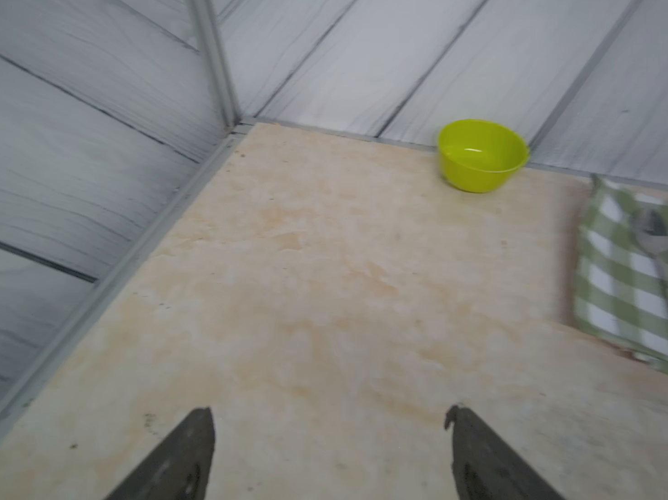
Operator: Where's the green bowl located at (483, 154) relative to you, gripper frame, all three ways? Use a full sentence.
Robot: 9.0 inches right, 0.0 inches up and 14.9 inches forward to get there.
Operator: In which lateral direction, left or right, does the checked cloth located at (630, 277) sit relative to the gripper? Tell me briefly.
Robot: Right for the checked cloth.
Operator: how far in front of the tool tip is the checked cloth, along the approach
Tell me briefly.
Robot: Around 7.7 inches to go.
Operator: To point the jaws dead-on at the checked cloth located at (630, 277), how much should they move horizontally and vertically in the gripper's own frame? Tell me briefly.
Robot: You'd move 12.1 inches right and 3.0 inches down.
